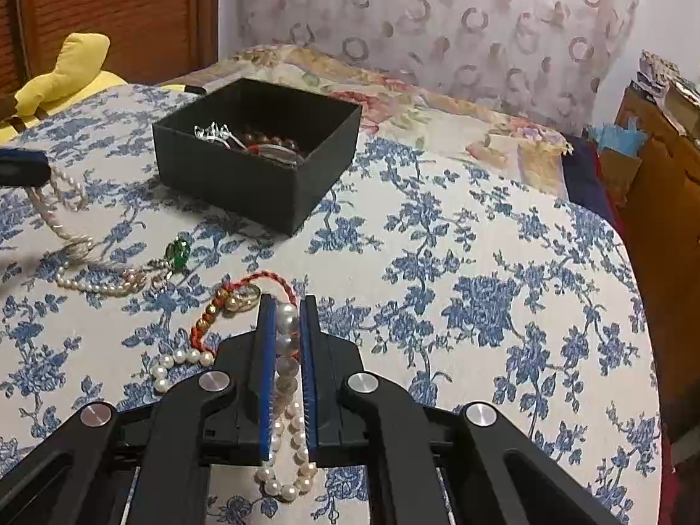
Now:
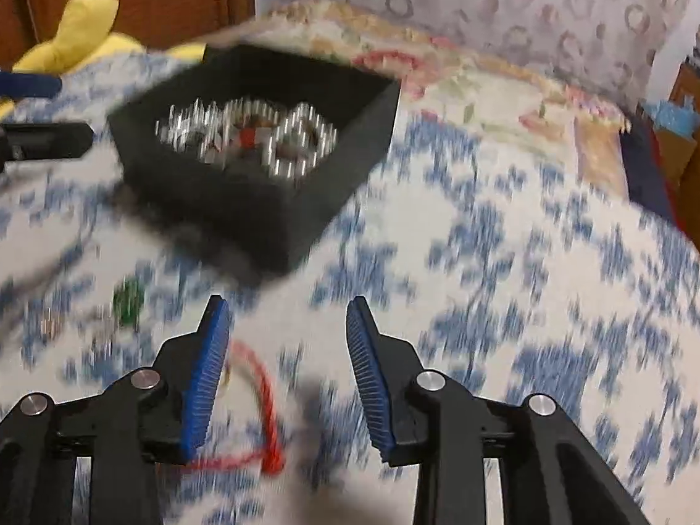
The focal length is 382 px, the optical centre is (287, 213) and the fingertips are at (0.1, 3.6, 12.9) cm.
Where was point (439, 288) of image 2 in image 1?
[396, 242]
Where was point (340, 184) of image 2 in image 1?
[324, 175]
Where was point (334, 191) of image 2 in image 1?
[320, 179]
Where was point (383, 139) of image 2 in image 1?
[350, 152]
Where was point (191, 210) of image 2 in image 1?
[216, 197]
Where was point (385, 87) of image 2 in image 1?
[352, 111]
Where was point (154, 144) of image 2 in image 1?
[196, 144]
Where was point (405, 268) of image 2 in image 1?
[371, 231]
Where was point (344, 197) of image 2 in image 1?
[324, 189]
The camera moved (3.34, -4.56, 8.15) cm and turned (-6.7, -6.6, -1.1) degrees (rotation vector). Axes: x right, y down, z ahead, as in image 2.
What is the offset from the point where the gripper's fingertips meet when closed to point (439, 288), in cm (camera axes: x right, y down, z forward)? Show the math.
Same point in image 1: (396, 242)
Lens distortion: small
Without the rotation = (396, 242) rotated by (6.7, 6.6, 1.1) degrees = (445, 200)
Shift in y = 200 - 288 = -88 px
Pixels from centre = 200 - 213 = -13 px
Depth = (focal length * move down - pixels from centre * move ahead) / shift = (382 * (-4.56) - (-13) * 8.15) / (-88) = (-1741.92 - (-105.95)) / (-88) = -1635.97 / (-88) = 18.6 cm
Right of the camera ~ 7.9 cm
Down from the camera ~ 3.9 cm
From the fingertips = (right, down, depth) - fingertips = (7.9, 3.9, 18.6) - (0.1, 3.6, 12.9) = (7.8, 0.3, 5.7) cm
Between the fingers? no
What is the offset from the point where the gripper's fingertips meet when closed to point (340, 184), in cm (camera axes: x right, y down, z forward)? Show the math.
Same point in image 1: (324, 175)
Lens distortion: small
Without the rotation = (324, 175) rotated by (6.7, 6.6, 1.1) degrees = (372, 129)
Shift in y = 129 - 184 = -55 px
Pixels from centre = 129 - 213 = -84 px
Depth = (focal length * move down - pixels from centre * move ahead) / shift = (382 * (-4.56) - (-84) * 8.15) / (-55) = (-1741.92 - (-684.6)) / (-55) = -1057.32 / (-55) = 19.2 cm
Right of the camera = (x - centre x) * depth / focal length = (340 - 287) * 19.2 / 382 = 2.7 cm
Down from the camera = (y - centre y) * depth / focal length = (184 - 213) * 19.2 / 382 = -1.5 cm
From the fingertips = (right, down, depth) - fingertips = (2.7, -1.5, 19.2) - (0.1, 3.6, 12.9) = (2.6, -5.1, 6.3) cm
Between the fingers? no
